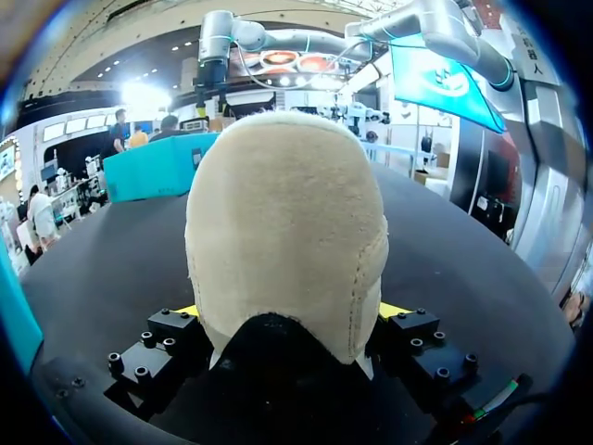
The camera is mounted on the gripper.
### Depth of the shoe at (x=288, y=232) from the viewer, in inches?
2.0 in

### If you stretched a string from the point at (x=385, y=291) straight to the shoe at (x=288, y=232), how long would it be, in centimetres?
13.7 cm

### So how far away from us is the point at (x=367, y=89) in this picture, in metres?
4.506 m

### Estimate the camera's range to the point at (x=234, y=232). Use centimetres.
5.0 cm

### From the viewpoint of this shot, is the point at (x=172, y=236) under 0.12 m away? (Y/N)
N

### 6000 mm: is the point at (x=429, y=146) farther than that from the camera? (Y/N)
N

